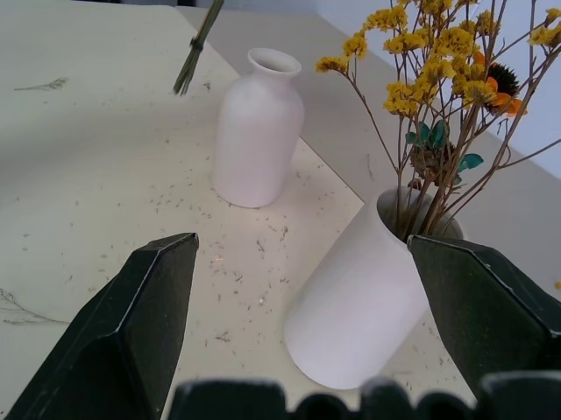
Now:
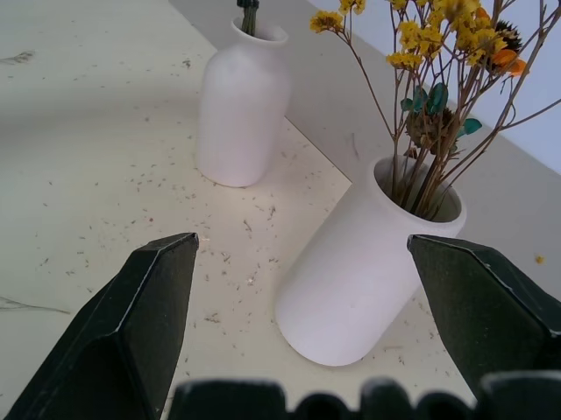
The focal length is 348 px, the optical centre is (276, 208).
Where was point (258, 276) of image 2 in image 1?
[268, 296]
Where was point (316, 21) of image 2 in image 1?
[320, 65]
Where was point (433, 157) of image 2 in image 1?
[436, 188]
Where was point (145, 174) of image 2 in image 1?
[164, 195]
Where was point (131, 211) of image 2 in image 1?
[150, 230]
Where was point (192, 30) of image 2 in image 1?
[213, 53]
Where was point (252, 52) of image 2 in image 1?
[266, 83]
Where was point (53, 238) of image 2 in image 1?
[78, 256]
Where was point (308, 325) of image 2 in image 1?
[314, 348]
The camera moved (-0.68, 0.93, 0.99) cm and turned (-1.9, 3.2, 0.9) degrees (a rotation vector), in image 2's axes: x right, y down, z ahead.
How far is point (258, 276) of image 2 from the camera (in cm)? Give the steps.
Same point in image 1: (268, 296)
Lens distortion: small
With the camera's turn undone = (268, 296) rotated by (1.9, -3.2, -0.9) degrees = (250, 284)
Shift in x = 250 - 258 = -8 px, too small to triangulate
Depth ≈ 28.3 cm
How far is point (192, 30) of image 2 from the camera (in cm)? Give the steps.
Same point in image 1: (213, 53)
Lens distortion: small
With the camera's turn undone = (213, 53) rotated by (1.9, -3.2, -0.9) degrees = (189, 38)
Shift in y = 38 - 30 = 8 px, too small to triangulate
Depth ≈ 58.3 cm
